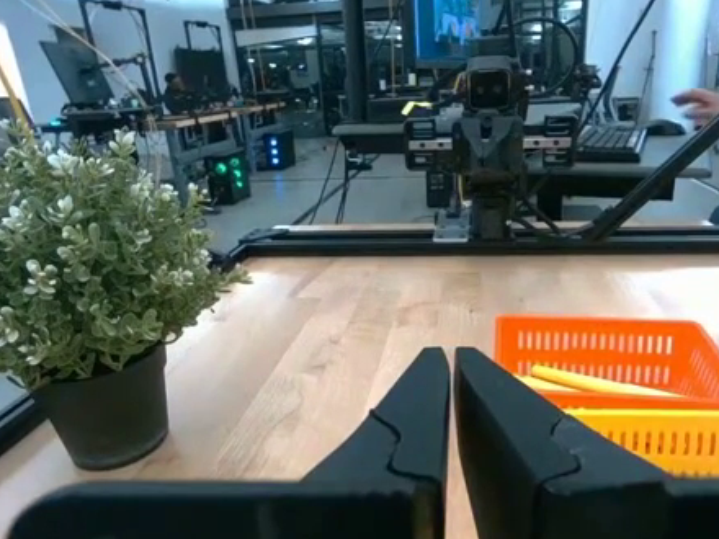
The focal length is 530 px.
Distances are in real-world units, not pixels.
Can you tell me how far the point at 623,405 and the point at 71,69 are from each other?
4432mm

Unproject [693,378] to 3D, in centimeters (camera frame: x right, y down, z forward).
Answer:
(24.3, 7.9, 36.1)

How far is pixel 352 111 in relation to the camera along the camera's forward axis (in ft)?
4.157

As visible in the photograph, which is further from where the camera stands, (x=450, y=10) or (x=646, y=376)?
(x=450, y=10)

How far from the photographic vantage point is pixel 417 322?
21.86 inches

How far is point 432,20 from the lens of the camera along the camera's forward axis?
3.663 ft

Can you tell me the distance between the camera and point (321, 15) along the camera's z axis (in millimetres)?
4975

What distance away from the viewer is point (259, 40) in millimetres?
5083

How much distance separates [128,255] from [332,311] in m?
0.315

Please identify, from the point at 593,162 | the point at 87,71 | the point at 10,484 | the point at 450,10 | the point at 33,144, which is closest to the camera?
the point at 33,144

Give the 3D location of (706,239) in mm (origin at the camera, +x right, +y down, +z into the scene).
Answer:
(477, -42, 684)

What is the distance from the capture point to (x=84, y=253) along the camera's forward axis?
0.287m

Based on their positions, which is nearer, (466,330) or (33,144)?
(33,144)

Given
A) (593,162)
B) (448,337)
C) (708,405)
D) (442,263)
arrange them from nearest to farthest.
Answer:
(708,405) → (448,337) → (442,263) → (593,162)

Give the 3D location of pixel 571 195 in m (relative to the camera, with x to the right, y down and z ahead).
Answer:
(0.410, -0.144, 0.994)

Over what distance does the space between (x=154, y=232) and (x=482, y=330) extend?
1.080 ft

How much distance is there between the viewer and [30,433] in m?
0.429

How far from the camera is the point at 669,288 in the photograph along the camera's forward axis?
58.4cm

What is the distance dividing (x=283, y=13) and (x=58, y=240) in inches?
208.86

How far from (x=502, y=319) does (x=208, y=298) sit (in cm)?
22.3

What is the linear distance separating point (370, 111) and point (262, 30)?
433.7 centimetres

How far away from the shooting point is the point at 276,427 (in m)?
0.405

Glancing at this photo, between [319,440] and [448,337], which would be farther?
[448,337]
